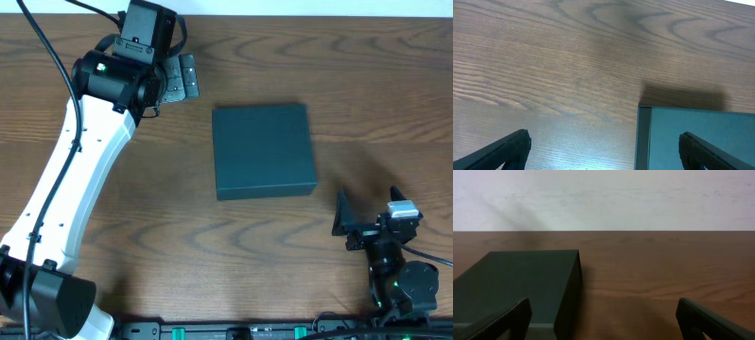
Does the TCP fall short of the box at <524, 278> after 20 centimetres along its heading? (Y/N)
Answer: N
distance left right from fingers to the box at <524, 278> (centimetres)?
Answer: 13.4 centimetres to the left
